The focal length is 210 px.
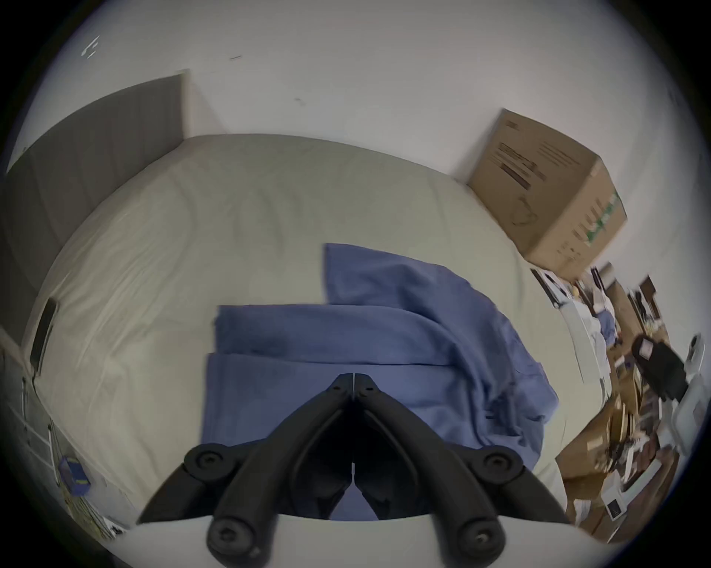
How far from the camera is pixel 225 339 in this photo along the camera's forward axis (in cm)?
21.6

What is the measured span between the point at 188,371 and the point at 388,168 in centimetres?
83.2

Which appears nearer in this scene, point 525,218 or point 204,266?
point 204,266

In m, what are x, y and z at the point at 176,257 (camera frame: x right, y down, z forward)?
(-0.296, -0.045, 0.263)

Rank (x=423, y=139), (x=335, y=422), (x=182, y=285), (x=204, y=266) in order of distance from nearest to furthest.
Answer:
(x=335, y=422) → (x=182, y=285) → (x=204, y=266) → (x=423, y=139)

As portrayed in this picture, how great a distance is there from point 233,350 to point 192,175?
1.788ft

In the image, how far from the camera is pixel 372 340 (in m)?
0.257

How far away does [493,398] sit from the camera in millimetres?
235

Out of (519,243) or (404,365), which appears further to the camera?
(519,243)

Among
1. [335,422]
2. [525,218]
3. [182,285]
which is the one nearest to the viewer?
[335,422]

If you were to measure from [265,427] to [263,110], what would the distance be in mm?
1106

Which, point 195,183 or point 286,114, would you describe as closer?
point 195,183

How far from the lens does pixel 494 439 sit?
202 mm

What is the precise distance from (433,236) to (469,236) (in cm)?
15.7

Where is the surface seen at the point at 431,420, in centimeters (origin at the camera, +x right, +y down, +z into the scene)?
(9.0, 16.4, 20.9)

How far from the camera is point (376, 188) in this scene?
563 mm

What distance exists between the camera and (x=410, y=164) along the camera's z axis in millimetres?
850

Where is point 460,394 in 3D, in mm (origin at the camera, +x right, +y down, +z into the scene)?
(140, 146, 235)

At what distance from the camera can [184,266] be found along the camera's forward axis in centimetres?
25.9

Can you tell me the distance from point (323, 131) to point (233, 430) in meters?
1.059

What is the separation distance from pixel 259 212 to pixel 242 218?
0.036m

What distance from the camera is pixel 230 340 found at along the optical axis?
0.216 metres

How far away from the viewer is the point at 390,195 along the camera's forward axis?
555 mm
